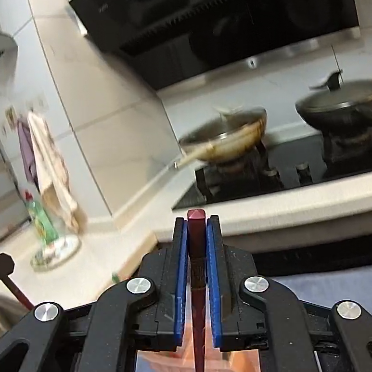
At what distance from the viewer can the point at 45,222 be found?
1.09 meters

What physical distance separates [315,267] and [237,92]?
775 mm

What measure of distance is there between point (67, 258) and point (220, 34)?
3.096 ft

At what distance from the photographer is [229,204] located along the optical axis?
0.86 meters

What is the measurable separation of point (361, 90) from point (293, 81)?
0.42 meters

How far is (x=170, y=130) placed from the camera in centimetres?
138.1

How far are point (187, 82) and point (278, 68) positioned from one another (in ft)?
1.26

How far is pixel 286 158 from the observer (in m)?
0.99

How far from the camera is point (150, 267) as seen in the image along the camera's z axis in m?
0.10

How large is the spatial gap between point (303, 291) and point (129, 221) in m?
0.65

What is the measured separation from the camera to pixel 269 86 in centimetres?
113.5

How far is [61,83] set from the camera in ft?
2.76

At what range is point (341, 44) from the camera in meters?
0.94

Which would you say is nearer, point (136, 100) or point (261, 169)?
point (261, 169)

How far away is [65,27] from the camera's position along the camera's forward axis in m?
0.86

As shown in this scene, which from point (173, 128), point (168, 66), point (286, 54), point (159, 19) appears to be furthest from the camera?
point (173, 128)

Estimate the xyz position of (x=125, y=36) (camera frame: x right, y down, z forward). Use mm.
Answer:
(-215, -515, 932)

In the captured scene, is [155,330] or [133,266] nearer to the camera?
[155,330]

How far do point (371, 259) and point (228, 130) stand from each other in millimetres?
580

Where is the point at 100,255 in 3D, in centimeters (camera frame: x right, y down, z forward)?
(-25.8, 21.0, 85.9)

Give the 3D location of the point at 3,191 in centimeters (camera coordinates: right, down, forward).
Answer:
(-75.5, 4.1, 107.0)

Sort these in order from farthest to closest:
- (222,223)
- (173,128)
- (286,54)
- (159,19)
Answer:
(173,128) → (286,54) → (159,19) → (222,223)

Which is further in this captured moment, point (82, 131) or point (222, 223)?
point (82, 131)
